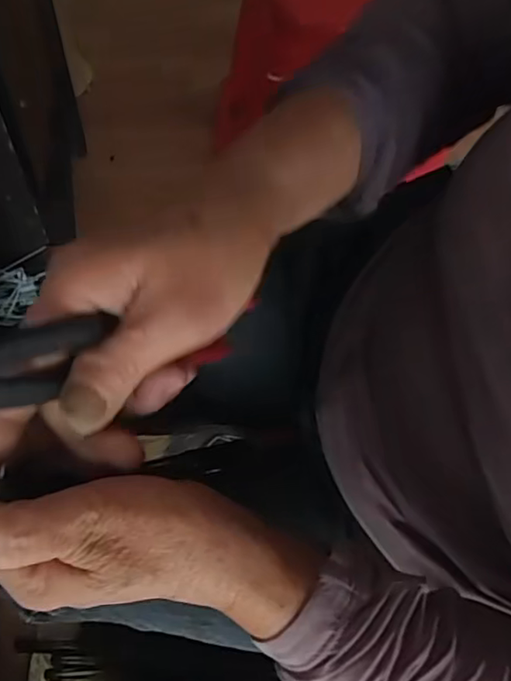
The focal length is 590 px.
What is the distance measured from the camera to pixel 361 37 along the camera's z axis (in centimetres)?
30.4

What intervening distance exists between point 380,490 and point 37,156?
0.773 meters

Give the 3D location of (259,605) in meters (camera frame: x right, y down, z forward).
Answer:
(-0.002, 0.103, 0.226)

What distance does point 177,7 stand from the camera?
1.550 m

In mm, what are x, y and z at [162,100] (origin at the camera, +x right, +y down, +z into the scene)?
(-256, -587, 1477)

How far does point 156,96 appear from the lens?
57.70 inches

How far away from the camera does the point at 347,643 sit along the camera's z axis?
0.229 m

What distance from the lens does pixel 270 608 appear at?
0.226 metres

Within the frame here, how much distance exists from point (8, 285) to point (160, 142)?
0.527 m

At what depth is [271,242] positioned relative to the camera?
237 millimetres

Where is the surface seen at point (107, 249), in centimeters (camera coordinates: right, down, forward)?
(-5.5, -3.1, 20.2)

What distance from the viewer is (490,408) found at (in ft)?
0.907

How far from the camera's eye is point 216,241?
21.2 centimetres

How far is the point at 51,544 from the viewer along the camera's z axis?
0.624ft

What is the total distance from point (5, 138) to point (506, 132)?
0.755 m
